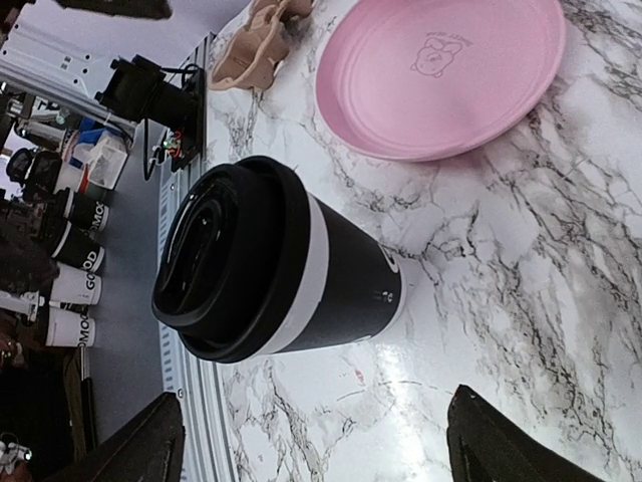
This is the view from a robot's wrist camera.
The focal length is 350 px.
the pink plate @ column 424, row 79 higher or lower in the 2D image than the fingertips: higher
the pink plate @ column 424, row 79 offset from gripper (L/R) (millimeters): 82 right
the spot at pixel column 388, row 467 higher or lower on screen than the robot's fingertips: lower
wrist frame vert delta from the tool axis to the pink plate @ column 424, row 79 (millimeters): 93 up
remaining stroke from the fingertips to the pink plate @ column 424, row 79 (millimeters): 193
